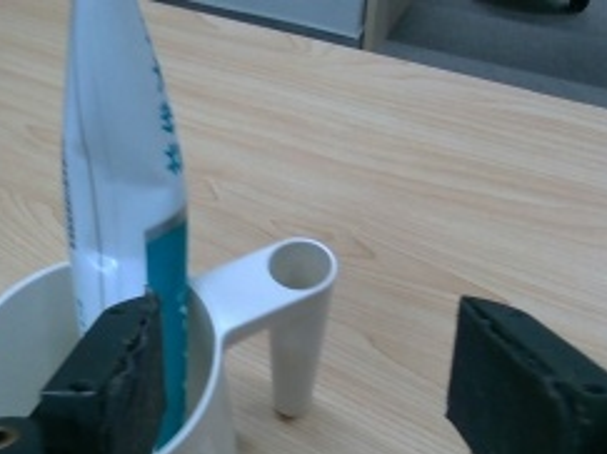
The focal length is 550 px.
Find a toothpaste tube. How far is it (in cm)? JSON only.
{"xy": [123, 180], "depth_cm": 14.0}
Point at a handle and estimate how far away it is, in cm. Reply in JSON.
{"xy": [268, 293], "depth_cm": 16.0}
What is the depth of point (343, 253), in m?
0.295
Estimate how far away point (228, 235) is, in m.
0.307
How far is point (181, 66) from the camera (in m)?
0.407
